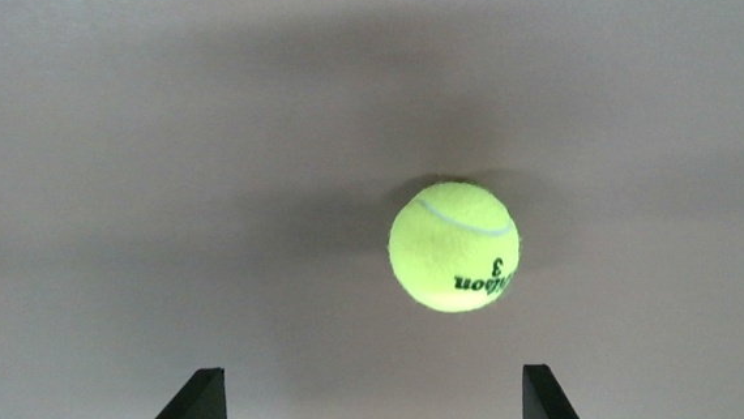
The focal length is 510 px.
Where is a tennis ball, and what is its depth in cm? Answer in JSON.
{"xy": [454, 242], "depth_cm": 24.2}
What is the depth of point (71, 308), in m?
0.365
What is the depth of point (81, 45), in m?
0.283
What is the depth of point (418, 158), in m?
0.285
